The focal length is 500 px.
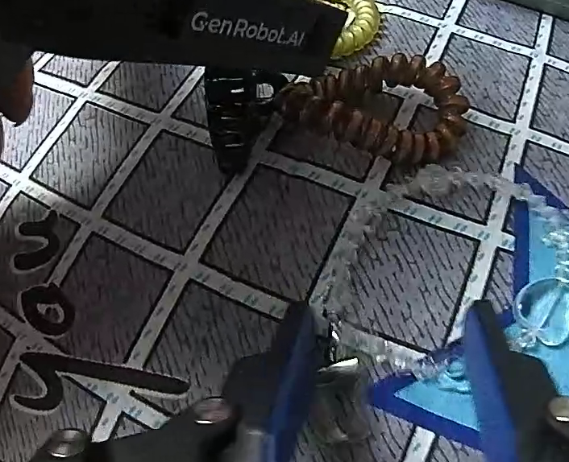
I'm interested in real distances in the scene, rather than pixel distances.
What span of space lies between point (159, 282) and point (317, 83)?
8.0 cm

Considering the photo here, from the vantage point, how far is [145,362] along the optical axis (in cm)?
13.2

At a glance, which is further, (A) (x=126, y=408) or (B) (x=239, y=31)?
(A) (x=126, y=408)

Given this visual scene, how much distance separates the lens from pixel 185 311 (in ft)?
0.453

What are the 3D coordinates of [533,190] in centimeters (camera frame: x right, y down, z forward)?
(7.8, -1.2, 14.3)

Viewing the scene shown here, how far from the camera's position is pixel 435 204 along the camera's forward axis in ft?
0.476

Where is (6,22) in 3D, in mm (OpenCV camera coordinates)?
(-50, -34, 71)

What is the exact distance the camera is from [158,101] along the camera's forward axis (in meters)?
0.175

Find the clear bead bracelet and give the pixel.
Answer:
(400,208)

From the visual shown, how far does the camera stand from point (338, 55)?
0.174m

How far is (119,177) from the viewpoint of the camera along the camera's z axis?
0.161 meters

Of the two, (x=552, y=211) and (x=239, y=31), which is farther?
(x=552, y=211)

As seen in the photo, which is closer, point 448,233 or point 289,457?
point 289,457

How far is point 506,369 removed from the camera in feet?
0.289

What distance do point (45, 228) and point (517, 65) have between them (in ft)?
0.598

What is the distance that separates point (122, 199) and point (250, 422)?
9.9 centimetres

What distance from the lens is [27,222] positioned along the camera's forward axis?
158 millimetres

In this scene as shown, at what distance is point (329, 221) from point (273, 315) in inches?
1.27
